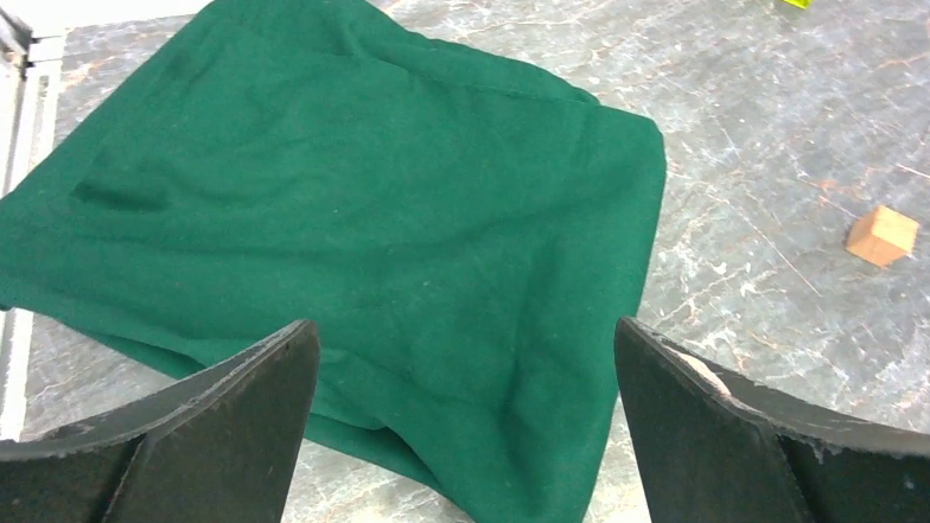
[request] Measure the sideways offset of the brown block from the jaws.
[reply] right by 313 mm
[request] Measure the sideways offset of the cloth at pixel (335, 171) from the jaws.
[reply] left by 91 mm
[request] Along the gripper's pointing direction, would the cloth lie beyond a 320 mm advance? True or false?
[reply] false
[request] please estimate depth for the brown block
[reply] approx. 381 mm
